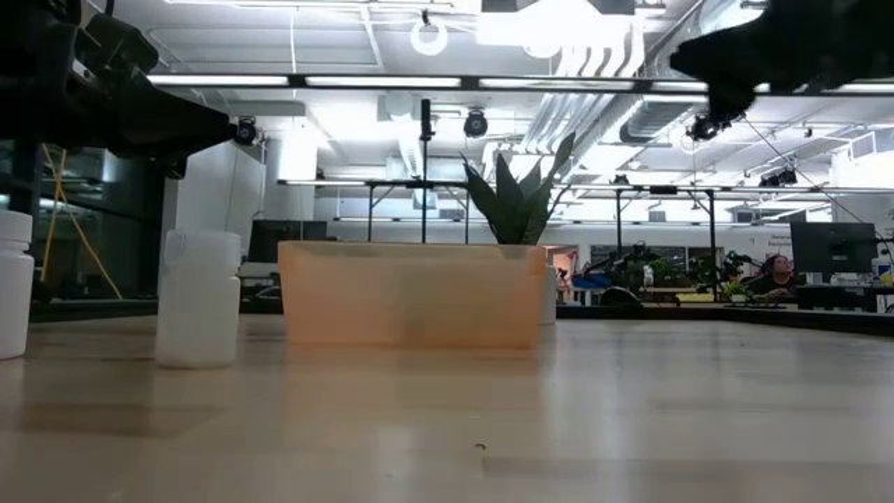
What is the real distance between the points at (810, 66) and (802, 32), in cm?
3.7
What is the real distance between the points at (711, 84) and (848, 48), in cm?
9.3
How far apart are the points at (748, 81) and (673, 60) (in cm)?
6.7
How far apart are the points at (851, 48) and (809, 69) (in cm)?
5.0
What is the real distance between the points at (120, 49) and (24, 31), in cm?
7.2
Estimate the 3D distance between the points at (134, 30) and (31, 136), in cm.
12.4
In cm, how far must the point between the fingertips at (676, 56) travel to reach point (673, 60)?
0.6
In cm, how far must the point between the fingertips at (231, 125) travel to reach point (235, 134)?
1.4
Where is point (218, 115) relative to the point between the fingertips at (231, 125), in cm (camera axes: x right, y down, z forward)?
-0.2, -0.3, -1.8
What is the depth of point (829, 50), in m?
0.345
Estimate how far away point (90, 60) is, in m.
0.375
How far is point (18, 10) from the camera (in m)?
0.376
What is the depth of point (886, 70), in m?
0.360
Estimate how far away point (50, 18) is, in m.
0.395
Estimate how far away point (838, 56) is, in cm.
34.7
